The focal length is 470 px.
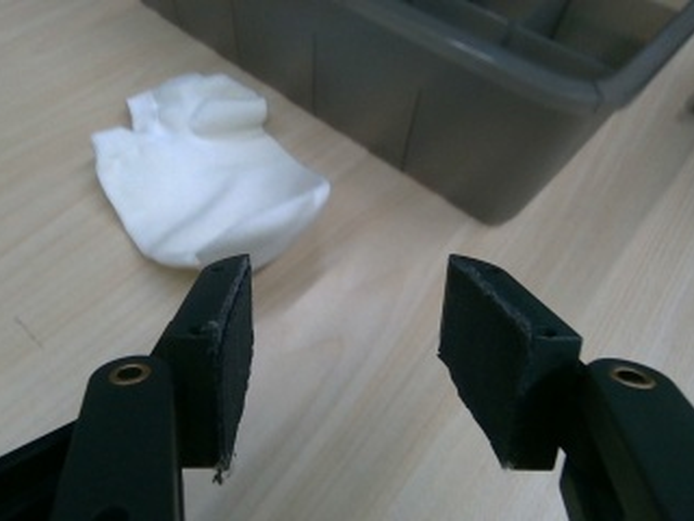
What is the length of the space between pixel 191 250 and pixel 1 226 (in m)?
0.09

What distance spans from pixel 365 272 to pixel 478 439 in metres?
0.08

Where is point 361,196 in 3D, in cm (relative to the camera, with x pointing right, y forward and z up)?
(0.6, 22.5, 3.0)

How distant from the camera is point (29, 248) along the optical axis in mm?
190

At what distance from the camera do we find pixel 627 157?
260 millimetres

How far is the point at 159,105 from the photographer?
0.749 ft

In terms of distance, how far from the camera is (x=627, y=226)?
232 millimetres

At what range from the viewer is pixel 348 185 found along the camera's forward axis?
0.23 meters

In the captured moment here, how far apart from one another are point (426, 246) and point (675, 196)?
0.444ft

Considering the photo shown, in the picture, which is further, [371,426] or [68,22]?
[68,22]

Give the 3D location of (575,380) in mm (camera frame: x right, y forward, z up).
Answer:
(34, 74, -18)

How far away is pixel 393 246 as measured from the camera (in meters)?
0.21

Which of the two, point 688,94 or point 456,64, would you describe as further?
point 688,94

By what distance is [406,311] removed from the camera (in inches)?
7.63

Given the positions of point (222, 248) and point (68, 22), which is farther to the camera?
point (68, 22)

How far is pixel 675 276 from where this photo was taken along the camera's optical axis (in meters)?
0.22

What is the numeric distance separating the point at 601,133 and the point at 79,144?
10.93 inches
